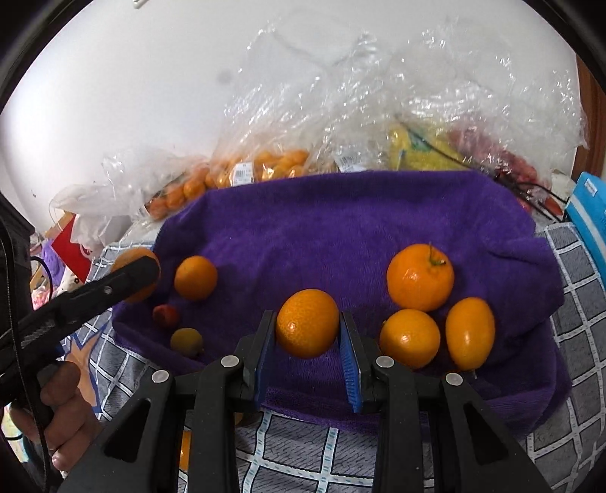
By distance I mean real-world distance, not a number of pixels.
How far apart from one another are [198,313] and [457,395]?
19.4cm

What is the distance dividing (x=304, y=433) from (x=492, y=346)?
0.125m

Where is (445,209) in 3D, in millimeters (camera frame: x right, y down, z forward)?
(128, -45, 186)

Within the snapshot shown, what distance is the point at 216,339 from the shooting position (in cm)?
16.2

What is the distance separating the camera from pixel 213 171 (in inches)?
14.24

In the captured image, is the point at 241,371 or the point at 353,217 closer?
the point at 241,371

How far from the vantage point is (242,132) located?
11.66 inches

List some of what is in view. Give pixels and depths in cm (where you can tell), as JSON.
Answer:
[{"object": "smaller orange", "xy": [308, 322], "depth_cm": 10.4}, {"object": "blue tissue pack", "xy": [590, 217]}, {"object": "small yellowish fruit", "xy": [186, 343], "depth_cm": 14.5}, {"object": "small red fruit", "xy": [166, 315], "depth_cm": 16.8}]

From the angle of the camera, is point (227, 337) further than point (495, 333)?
Yes

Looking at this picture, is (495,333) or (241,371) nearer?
(241,371)

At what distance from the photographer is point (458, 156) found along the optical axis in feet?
0.645

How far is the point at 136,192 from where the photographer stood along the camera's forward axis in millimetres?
268

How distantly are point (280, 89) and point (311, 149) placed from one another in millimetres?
99

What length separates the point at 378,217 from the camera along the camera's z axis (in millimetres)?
210

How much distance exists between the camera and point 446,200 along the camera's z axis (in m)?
0.187

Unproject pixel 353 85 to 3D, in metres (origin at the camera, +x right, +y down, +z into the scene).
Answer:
(0.056, -0.212, 0.226)

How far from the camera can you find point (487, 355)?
0.091 m

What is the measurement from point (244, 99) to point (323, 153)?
0.143 metres
